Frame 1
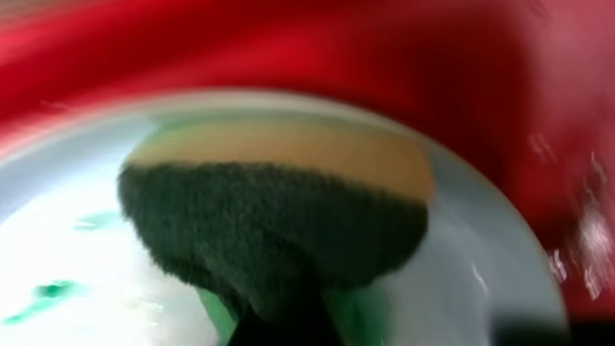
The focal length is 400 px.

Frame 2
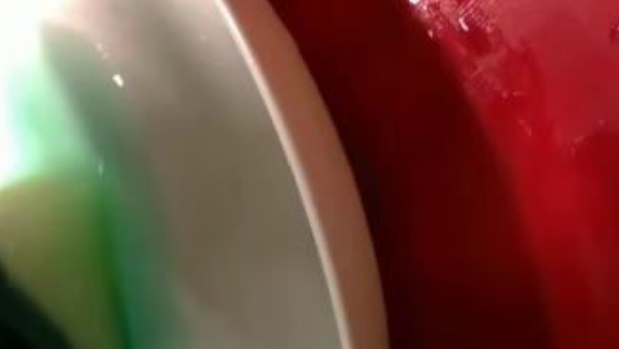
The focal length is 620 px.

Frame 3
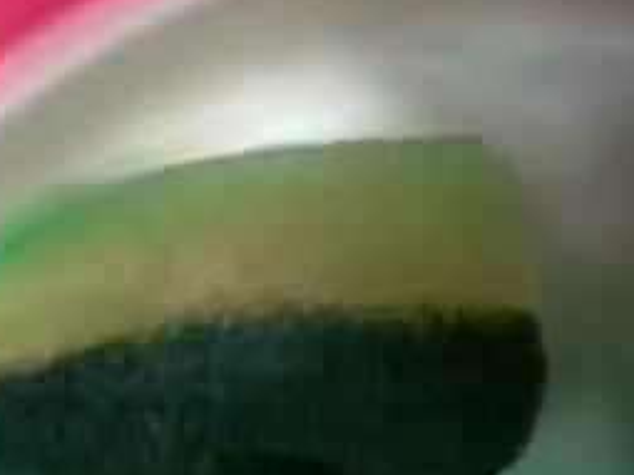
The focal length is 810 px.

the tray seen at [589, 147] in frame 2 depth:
7.4 centimetres
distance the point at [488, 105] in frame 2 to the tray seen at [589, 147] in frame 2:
1.4 centimetres
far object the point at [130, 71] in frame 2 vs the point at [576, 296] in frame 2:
the point at [130, 71] in frame 2
